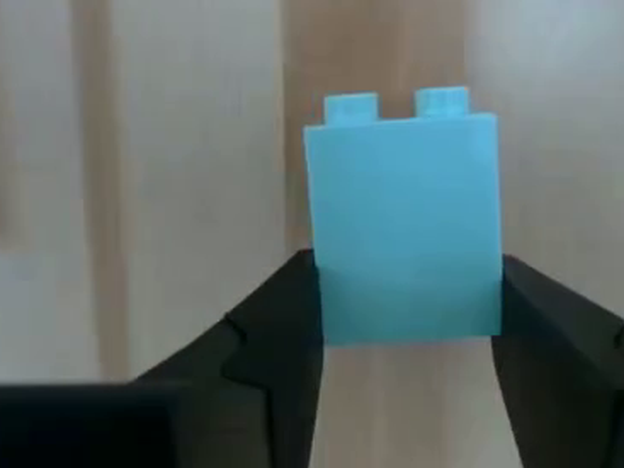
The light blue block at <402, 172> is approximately 1.2 in in width.
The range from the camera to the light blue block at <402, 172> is 3.5 in.
